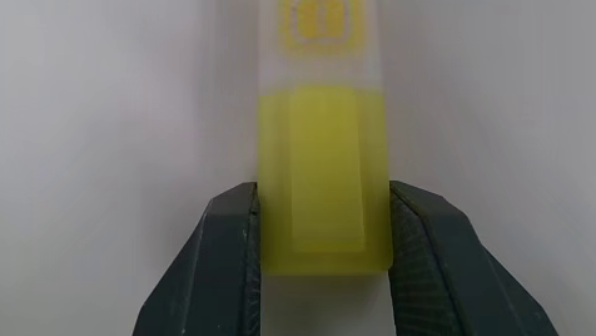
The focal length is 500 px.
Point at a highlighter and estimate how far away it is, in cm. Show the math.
Location: (323, 105)
Endpoints: (260, 67), (380, 62)
Span in the image = sqrt((380 - 260)^2 + (67 - 62)^2) = 120 px
True span ≈ 2.2 cm
Depth = focal length * true span / span in the image = 500 * 2.2 / 120 = 9.2 cm
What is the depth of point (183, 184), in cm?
10.6
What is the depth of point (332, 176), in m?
0.086
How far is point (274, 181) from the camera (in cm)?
8.7
